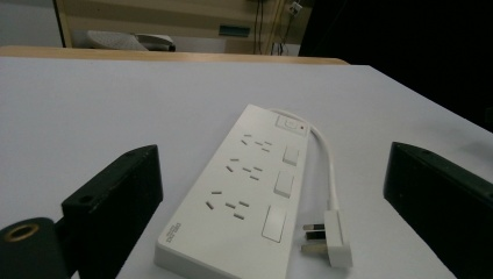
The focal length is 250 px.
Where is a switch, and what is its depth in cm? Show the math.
Position in the image: (276, 213)
Edges: (265, 221), (283, 226)
Size in the image = √((283 - 265)² + (226 - 221)²) = 19 px
Actual size ≈ 1.4 cm
Depth = focal length · actual size / size in the image = 250 · 1.4 / 19 = 18.4 cm
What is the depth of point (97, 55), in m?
0.45
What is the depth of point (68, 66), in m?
0.35
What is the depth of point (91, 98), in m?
0.31
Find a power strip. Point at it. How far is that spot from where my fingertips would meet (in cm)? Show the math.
Where the fingertips would meet: pixel (268, 156), depth ≈ 11.4 cm
Power strip: pixel (224, 240), depth ≈ 17.0 cm
Ahead = object depth - fingertip depth = 17.0 - 11.4 = 5.6 cm
Right of the fingertips ≈ -2.4 cm
Down from the fingertips ≈ 6.0 cm
Straight-line distance = √(ahead² + right² + down²) = √(5.6² + (-2.4)² + 6.0²) = 8.6 cm
